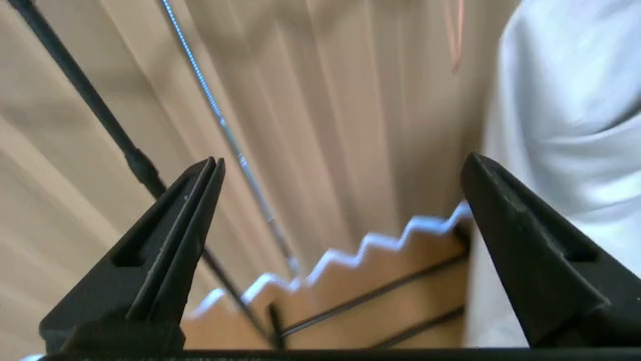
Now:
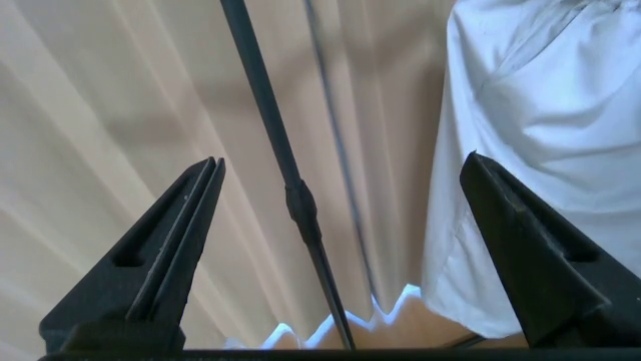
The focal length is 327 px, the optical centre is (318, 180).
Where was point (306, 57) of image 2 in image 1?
[171, 50]
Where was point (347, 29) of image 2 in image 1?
[201, 25]
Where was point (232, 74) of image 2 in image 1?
[109, 66]
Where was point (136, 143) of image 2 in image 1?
[35, 128]
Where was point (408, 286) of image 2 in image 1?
[326, 252]
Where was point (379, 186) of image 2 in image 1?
[269, 160]
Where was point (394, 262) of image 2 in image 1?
[304, 229]
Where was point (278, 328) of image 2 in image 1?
[211, 294]
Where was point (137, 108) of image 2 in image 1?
[28, 97]
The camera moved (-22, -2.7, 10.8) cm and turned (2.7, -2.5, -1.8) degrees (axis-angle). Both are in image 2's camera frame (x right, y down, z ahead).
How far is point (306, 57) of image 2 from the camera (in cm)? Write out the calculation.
Match in image 1: (171, 50)
Lens distortion: small
With the camera's turn undone = (171, 50) rotated by (-2.7, 2.5, 1.8) degrees = (194, 66)
Shift in x = 194 - 306 = -112 px
Pixels from centre = 194 - 318 = -124 px
Depth = (focal length · move right - pixels from centre · move ahead) / shift = (327 · (-22) - (-124) · 10.8) / (-112) = (-7194 - (-1339.2)) / (-112) = -5854.8 / (-112) = 52.3 cm
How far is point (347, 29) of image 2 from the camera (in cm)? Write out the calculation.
Match in image 1: (201, 25)
Lens distortion: small
With the camera's turn undone = (201, 25) rotated by (-2.7, 2.5, 1.8) degrees = (224, 42)
Shift in x = 224 - 347 = -123 px
Pixels from centre = 224 - 318 = -94 px
Depth = (focal length · move right - pixels from centre · move ahead) / shift = (327 · (-22) - (-94) · 10.8) / (-123) = (-7194 - (-1015.2)) / (-123) = -6178.8 / (-123) = 50.2 cm
